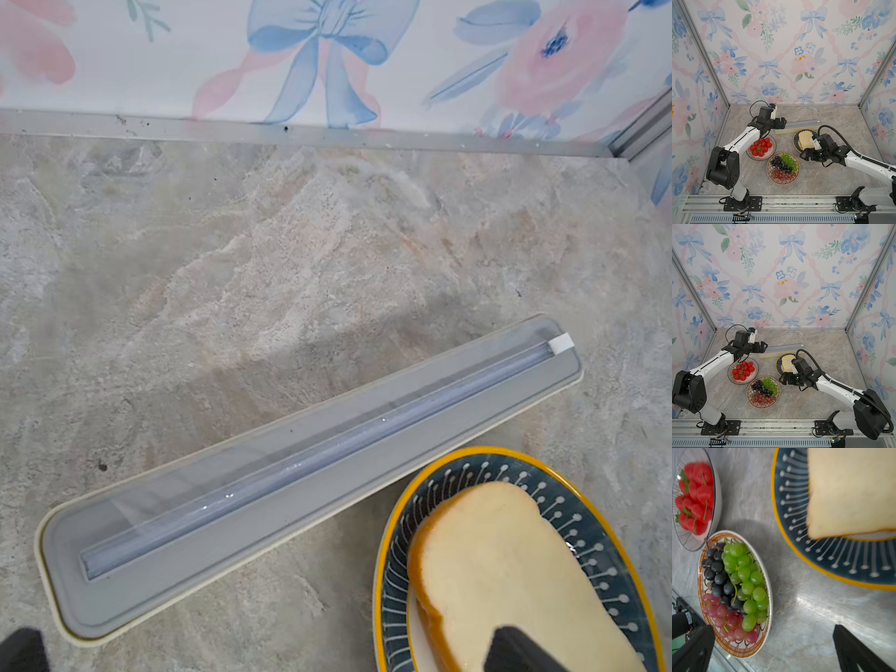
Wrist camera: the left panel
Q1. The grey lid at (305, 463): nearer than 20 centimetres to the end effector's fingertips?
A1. Yes.

